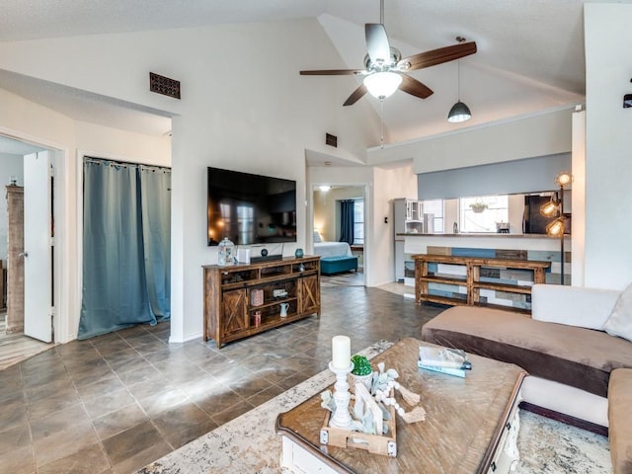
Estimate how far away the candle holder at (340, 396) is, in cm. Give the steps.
Opposite edges: (340, 367), (340, 429)
Actual span ≈ 23.5 cm
Span in the image = 429 - 367 = 62 px
Focal length ≈ 300 px
Distance = focal length * actual span / span in the image = 300 * 23.5 / 62 = 113.7 cm
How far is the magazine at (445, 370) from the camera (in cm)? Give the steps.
Opposite edges: (417, 366), (466, 374)
Actual span ≈ 26.4 cm
Span in the image = sqrt((466 - 417)^2 + (374 - 366)^2) = 50 px
Distance = focal length * actual span / span in the image = 300 * 26.4 / 50 = 158.4 cm
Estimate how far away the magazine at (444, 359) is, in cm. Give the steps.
Opposite edges: (418, 358), (470, 363)
Actual span ≈ 29.9 cm
Span in the image = sqrt((470 - 418)^2 + (363 - 358)^2) = 52 px
Distance = focal length * actual span / span in the image = 300 * 29.9 / 52 = 172.5 cm
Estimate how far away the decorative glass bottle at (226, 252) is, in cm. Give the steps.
Opposite edges: (226, 236), (226, 265)
Actual span ≈ 32.5 cm
Span in the image = 265 - 236 = 29 px
Distance = focal length * actual span / span in the image = 300 * 32.5 / 29 = 336.2 cm
